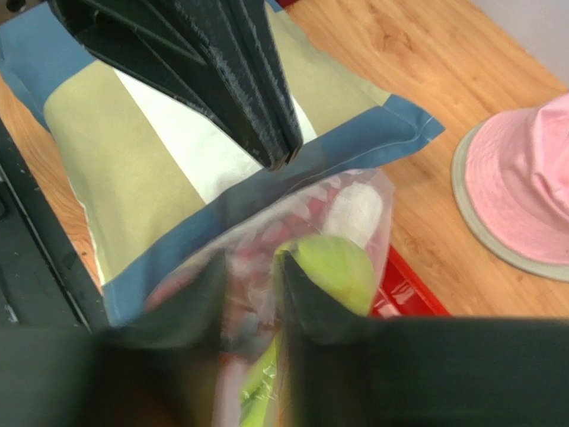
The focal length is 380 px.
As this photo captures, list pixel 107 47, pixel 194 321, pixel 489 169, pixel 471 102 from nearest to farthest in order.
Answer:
pixel 194 321 < pixel 107 47 < pixel 489 169 < pixel 471 102

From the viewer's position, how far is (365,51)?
0.592 m

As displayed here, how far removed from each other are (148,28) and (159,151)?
0.288 meters

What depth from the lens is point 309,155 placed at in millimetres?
418

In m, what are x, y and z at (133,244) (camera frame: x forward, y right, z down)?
(0.392, -0.160, 0.033)

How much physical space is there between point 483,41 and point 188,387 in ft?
2.278

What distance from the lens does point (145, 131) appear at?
376 mm

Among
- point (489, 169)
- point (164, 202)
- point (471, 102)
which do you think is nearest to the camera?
point (164, 202)

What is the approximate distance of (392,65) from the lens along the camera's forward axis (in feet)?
1.928

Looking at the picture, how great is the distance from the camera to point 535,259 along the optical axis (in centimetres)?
49.0

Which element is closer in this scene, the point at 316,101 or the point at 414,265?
the point at 316,101

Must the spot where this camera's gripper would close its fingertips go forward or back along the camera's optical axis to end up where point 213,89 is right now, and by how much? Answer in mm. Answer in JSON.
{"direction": "back", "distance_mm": 35}

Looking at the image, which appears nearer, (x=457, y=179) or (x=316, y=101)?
(x=316, y=101)

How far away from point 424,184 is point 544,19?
0.951ft

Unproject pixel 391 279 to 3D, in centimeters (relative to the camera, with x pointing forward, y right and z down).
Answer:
(43.8, 11.8, 7.3)

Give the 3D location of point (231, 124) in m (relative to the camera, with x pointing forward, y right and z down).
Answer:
(0.120, -0.017, -0.028)

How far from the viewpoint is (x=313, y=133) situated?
1.331 ft

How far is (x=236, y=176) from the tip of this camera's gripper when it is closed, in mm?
255

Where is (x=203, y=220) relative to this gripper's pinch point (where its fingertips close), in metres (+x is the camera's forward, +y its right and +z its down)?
(0.252, -0.073, -0.009)

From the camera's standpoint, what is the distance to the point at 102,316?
1.515 ft

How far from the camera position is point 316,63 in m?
0.425

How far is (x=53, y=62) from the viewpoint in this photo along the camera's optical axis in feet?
1.281

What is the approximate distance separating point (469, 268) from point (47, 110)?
53.6 centimetres

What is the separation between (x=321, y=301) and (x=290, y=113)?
0.055 metres

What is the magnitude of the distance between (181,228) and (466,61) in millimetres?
496

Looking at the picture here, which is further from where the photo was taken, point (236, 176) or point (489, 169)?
point (489, 169)

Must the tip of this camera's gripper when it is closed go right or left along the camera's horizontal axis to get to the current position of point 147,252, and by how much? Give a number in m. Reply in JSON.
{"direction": "left", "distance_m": 0.131}
